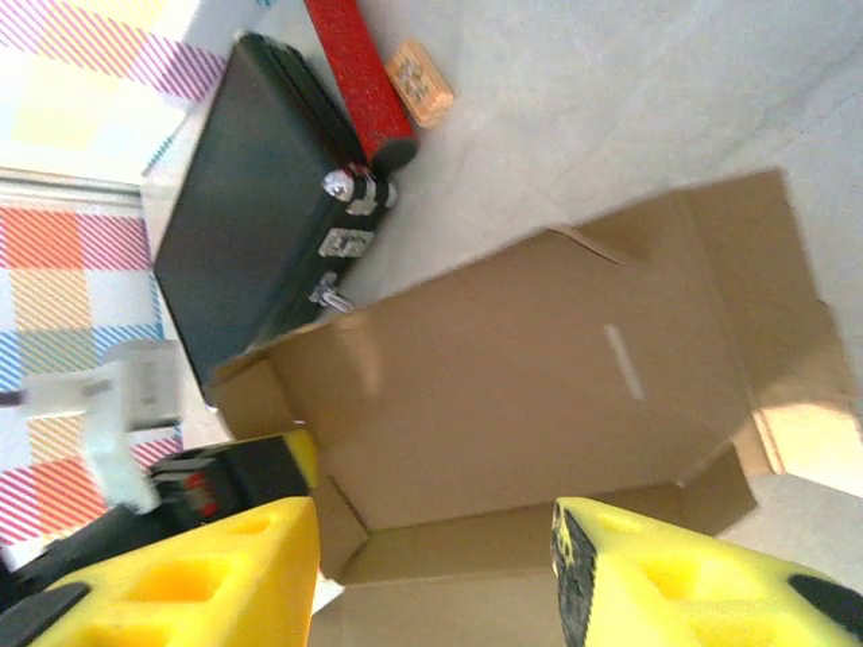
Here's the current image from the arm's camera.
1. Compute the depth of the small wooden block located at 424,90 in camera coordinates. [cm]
37.1cm
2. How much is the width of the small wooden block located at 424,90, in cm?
3.2cm
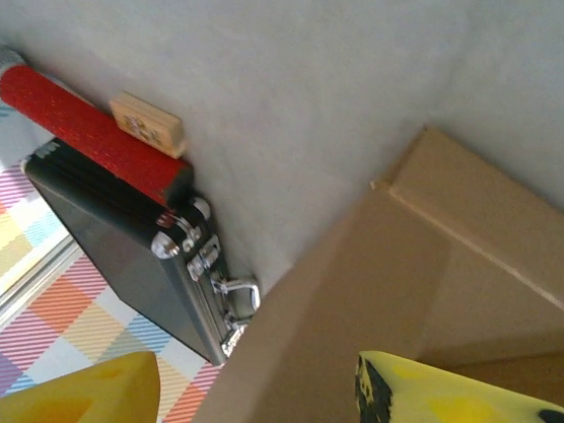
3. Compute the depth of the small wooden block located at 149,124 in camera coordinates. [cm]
28.8cm
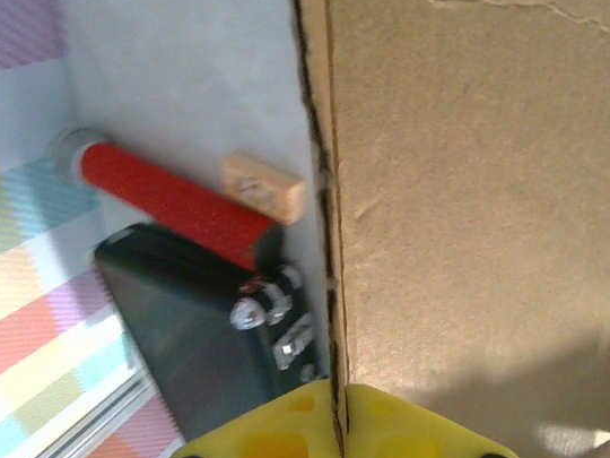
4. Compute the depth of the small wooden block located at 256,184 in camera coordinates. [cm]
29.7cm
